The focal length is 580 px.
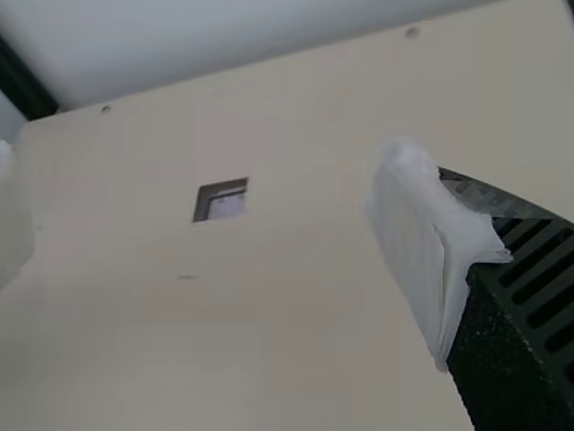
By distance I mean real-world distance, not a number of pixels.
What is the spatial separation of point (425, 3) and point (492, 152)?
27.2cm

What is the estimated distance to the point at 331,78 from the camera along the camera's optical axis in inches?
27.01

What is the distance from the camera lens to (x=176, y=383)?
52.7 cm

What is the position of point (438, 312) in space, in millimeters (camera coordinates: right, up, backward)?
(24, -15, -96)

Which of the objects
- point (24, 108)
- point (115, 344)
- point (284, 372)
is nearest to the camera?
point (284, 372)

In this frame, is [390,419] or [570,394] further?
[390,419]

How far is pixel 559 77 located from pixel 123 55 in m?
0.579

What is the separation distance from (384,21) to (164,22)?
0.978 ft

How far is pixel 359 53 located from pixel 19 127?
60.3cm

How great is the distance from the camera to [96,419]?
21.00 inches

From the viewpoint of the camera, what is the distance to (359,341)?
49.3 centimetres

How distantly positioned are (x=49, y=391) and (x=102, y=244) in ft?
0.571

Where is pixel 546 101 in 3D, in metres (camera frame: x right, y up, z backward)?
(0.244, 0.108, -0.563)

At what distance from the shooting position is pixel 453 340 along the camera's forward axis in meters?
0.097

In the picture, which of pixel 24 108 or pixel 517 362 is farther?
pixel 24 108

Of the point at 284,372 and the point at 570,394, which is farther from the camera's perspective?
the point at 284,372

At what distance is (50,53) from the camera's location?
0.842 metres

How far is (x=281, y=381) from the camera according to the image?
19.50 inches

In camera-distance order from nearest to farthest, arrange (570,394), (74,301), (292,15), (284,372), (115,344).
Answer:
(570,394)
(284,372)
(115,344)
(74,301)
(292,15)

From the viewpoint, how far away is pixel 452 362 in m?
0.099

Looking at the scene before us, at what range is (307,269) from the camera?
0.549 m

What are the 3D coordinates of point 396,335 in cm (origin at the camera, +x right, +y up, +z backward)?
(8.7, -9.7, -48.5)

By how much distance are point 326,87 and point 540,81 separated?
225 mm
